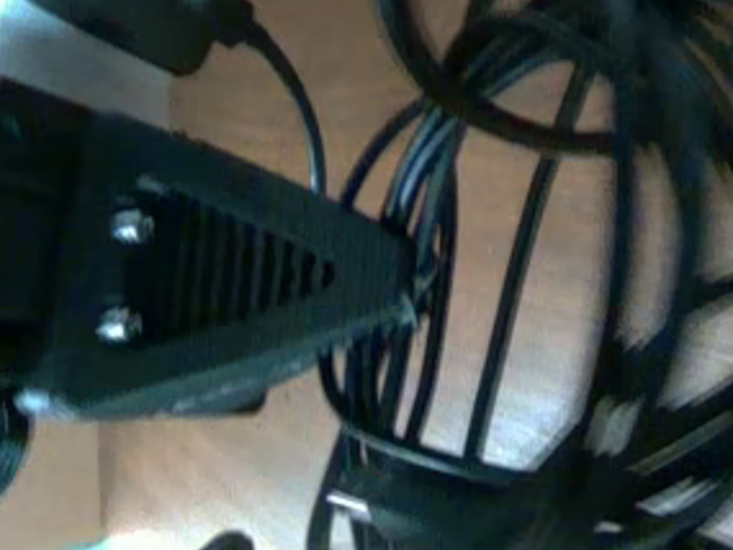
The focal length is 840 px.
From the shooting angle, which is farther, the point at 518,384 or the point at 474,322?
the point at 474,322

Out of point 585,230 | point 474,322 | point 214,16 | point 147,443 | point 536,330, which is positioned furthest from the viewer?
point 147,443

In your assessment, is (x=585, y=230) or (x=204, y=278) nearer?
(x=204, y=278)

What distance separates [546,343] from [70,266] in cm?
18.0

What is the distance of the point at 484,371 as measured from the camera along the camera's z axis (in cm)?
32.5

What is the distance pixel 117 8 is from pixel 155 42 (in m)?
0.01

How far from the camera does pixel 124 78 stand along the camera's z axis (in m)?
0.22

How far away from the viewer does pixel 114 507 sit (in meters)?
0.83

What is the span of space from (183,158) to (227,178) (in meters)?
0.01

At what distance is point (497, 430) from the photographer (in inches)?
13.12

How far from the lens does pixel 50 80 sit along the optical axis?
209 millimetres

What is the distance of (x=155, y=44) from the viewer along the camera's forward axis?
219 millimetres

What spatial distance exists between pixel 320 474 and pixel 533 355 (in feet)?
0.63

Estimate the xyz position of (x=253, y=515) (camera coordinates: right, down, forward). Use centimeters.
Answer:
(-7.0, 15.4, 54.7)

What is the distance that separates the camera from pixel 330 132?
435 millimetres

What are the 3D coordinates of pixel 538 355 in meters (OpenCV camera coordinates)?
(0.066, 0.031, 0.312)

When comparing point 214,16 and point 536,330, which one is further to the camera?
point 536,330

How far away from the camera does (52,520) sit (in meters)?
0.86

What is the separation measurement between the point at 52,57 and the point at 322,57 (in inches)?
9.62

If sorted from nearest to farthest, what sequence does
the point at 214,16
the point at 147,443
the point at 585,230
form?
1. the point at 214,16
2. the point at 585,230
3. the point at 147,443

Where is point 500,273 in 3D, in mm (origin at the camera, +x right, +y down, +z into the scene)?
(54, -1, 326)

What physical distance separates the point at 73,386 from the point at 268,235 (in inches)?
2.07

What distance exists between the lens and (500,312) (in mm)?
316
